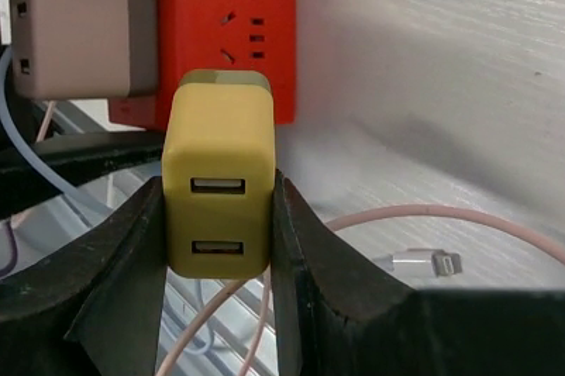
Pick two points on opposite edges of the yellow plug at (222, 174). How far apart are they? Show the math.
True span: about 2.5 cm
Edge pixels: (162, 174), (274, 174)
Apparent span = 274 - 162 = 112 px
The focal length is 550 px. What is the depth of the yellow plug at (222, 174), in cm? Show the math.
Distance = focal length * true span / apparent span = 550 * 2.5 / 112 = 12.3 cm
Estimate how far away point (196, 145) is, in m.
0.124
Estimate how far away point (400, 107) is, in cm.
19.0
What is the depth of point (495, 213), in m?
0.167
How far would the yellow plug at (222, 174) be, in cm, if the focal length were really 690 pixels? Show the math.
Distance = focal length * true span / apparent span = 690 * 2.5 / 112 = 15.4 cm
